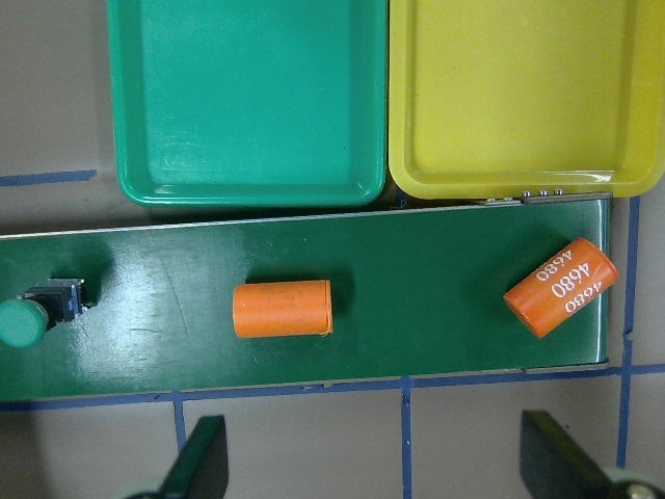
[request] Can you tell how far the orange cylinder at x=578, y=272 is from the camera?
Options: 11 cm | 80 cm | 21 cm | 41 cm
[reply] 41 cm
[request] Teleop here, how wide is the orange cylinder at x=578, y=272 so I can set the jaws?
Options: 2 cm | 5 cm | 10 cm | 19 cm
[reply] 5 cm
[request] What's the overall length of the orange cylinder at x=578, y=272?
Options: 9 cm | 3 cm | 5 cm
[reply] 9 cm
